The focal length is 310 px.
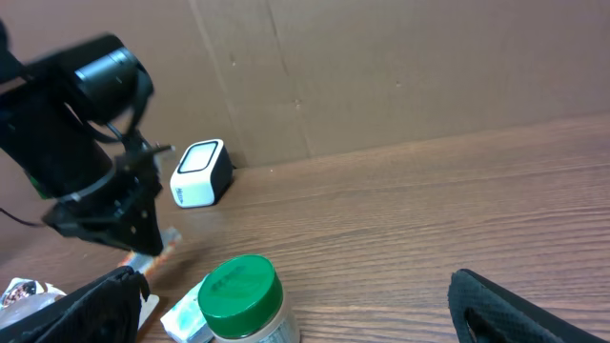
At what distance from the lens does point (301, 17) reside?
21.32 inches

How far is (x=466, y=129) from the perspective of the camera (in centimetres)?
57.0

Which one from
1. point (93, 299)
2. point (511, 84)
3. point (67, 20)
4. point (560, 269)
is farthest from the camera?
point (67, 20)

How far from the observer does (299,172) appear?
611mm

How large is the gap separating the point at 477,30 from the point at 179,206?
0.62 meters

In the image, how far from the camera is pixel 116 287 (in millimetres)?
83

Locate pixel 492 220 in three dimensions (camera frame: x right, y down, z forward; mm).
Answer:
(223, 59, 359)

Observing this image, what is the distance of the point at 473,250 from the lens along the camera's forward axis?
0.33 meters

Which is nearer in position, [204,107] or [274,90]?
[274,90]

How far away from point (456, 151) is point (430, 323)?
0.34 m

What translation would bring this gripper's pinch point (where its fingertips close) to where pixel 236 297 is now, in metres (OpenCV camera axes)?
(-0.050, 0.064, 0.143)

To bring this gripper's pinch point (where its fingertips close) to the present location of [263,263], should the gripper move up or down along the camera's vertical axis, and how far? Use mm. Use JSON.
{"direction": "down", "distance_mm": 45}

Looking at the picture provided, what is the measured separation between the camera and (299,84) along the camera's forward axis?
59.9 cm

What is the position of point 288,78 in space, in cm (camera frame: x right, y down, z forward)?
(-2.7, -17.7, 59.8)

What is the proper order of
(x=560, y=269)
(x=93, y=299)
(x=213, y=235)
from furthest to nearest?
1. (x=213, y=235)
2. (x=560, y=269)
3. (x=93, y=299)

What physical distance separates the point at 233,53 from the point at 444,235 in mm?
487

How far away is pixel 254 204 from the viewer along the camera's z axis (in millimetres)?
546

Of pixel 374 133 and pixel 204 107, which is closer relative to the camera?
pixel 374 133

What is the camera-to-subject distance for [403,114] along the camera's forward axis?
0.58 meters

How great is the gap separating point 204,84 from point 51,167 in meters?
0.42

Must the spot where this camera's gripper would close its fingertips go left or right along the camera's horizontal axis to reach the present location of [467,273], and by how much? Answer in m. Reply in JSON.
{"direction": "right", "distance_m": 0.047}

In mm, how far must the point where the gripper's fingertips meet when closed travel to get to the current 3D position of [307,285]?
267

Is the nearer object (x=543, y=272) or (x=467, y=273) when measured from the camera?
(x=467, y=273)

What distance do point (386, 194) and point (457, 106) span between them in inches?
9.23

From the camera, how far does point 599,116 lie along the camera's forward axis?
50.5 cm

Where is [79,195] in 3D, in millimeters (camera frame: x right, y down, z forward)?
(-197, 23, 271)

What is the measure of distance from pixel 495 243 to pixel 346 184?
0.24 m
